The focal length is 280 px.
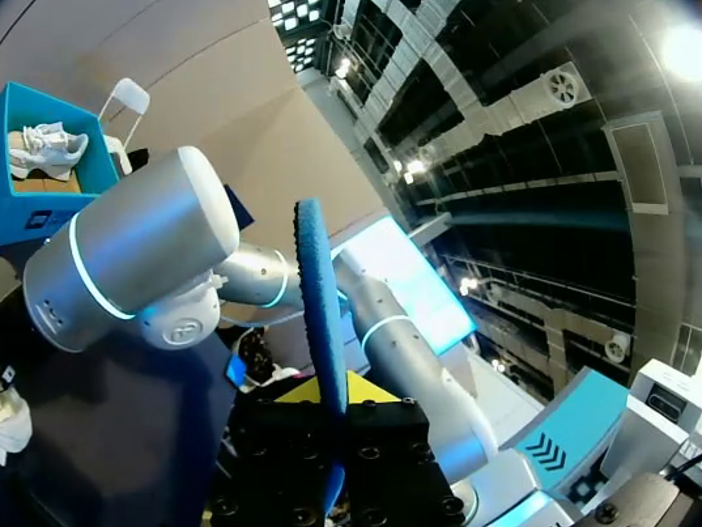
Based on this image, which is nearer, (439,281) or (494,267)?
(439,281)

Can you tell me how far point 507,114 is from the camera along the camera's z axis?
12.275 feet

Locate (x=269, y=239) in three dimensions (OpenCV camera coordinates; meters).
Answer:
(-0.653, -0.191, 2.163)

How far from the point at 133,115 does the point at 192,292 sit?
2.623m

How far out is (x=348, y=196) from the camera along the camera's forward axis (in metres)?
2.234

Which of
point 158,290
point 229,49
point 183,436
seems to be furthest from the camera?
point 229,49

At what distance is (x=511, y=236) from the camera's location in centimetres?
556.9

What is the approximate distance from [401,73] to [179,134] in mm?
5466

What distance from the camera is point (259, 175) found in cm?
215.8

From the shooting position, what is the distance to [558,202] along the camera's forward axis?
3935 millimetres

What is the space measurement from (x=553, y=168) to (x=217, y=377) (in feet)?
17.684

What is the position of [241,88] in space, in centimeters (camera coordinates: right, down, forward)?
(-95.4, -155.3, 194.6)

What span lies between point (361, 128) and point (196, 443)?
30.312 feet

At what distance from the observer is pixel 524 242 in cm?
525.6

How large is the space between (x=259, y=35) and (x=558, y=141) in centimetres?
453.8

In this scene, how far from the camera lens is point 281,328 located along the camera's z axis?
198.1cm

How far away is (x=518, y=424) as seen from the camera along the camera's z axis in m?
1.998

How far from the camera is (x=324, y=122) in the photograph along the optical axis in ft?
7.281

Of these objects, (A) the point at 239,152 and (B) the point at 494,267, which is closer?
(A) the point at 239,152

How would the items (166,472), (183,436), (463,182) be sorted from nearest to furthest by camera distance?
1. (166,472)
2. (183,436)
3. (463,182)

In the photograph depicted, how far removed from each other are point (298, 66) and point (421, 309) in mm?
8724

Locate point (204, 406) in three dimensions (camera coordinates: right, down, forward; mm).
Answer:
(-392, 384, 597)

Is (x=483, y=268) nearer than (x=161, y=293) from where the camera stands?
No
